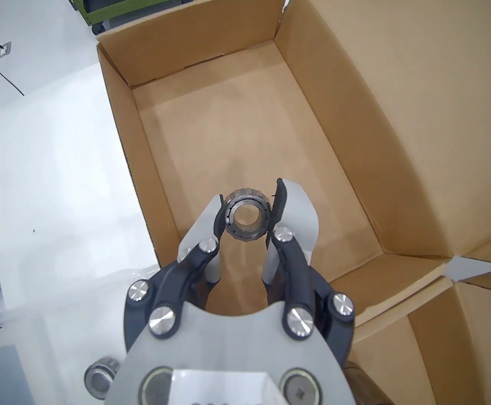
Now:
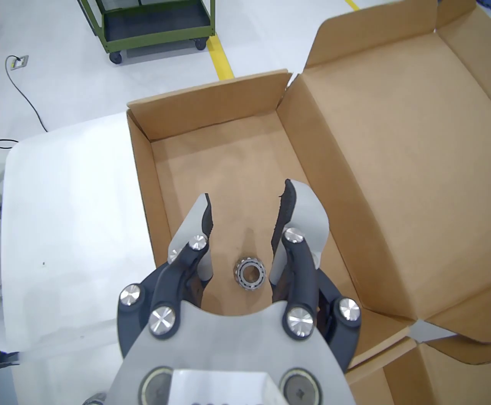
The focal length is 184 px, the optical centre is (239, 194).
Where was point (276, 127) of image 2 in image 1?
[276, 60]
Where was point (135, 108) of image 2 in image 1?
[106, 41]
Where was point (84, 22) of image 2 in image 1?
out of view
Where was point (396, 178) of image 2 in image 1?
[422, 95]
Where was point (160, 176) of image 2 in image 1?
[146, 126]
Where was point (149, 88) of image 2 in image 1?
hidden
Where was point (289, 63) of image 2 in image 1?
hidden
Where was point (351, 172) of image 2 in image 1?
[368, 92]
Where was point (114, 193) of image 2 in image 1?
[98, 148]
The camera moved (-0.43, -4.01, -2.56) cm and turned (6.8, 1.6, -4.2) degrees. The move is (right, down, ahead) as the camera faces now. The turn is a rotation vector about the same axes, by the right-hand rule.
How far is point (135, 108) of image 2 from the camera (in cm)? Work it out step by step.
In image 1: (106, 41)
Lens distortion: too large to triangulate
Depth by eye ≈ 20.6 cm
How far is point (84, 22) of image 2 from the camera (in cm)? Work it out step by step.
In image 1: out of view, so can't triangulate
Depth by eye ≈ 119.9 cm
